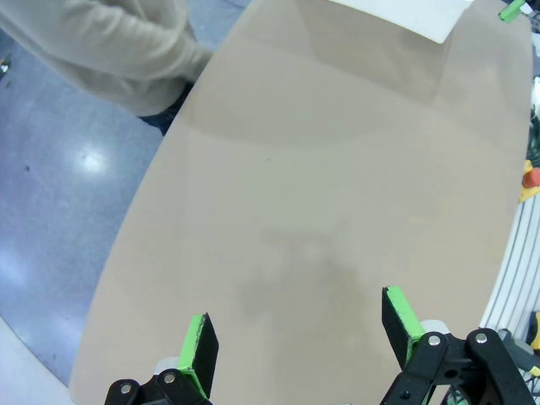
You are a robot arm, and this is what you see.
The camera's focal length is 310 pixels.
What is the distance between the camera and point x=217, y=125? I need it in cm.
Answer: ~49.4cm
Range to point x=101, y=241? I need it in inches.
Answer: ~54.9in
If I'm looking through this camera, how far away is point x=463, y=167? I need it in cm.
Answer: ~44.1cm
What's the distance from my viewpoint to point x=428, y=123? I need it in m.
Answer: ~0.462m
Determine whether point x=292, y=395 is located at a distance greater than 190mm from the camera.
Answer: yes
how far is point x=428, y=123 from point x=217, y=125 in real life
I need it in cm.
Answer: ~35.0cm
